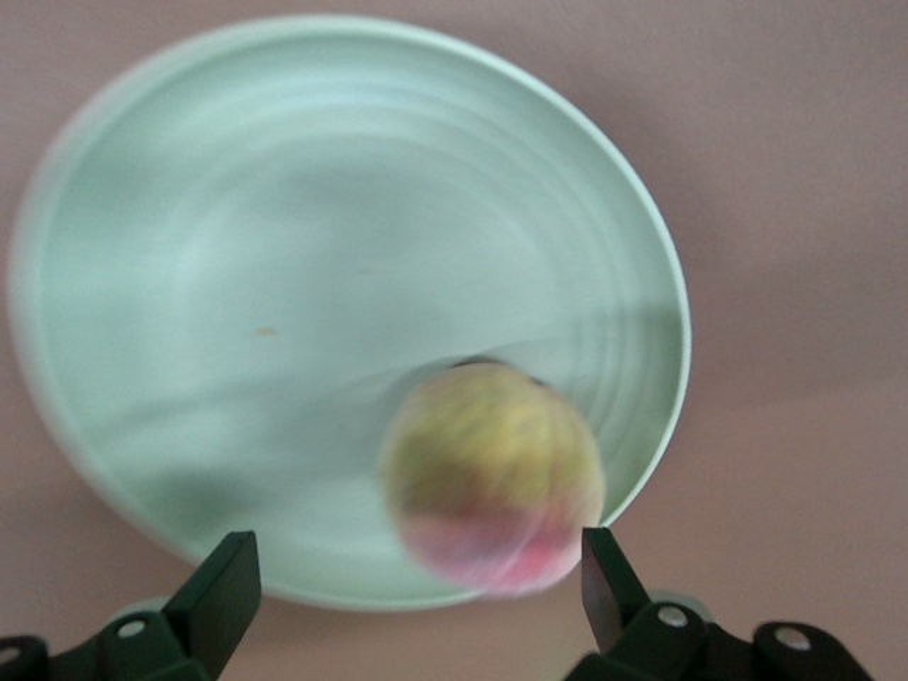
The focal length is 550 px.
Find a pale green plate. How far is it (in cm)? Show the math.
Position in the image: (304, 213)
Endpoints: (37, 176), (666, 444)
Size in pixels = √((666 - 37)² + (444 - 176)²) = 684 px
Physical size ≈ 24.0 cm
Distance = focal length · physical size / size in pixels = 550 · 24.0 / 684 = 19.3 cm
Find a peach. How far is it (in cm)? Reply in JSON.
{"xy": [493, 475], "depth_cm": 16.7}
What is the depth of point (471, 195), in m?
0.184
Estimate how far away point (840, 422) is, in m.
0.226
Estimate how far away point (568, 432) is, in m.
0.189
